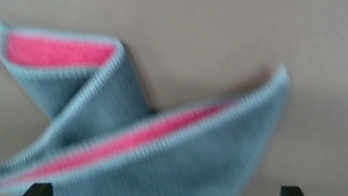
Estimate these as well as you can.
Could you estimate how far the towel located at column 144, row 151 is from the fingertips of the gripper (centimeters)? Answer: Roughly 8.2 cm
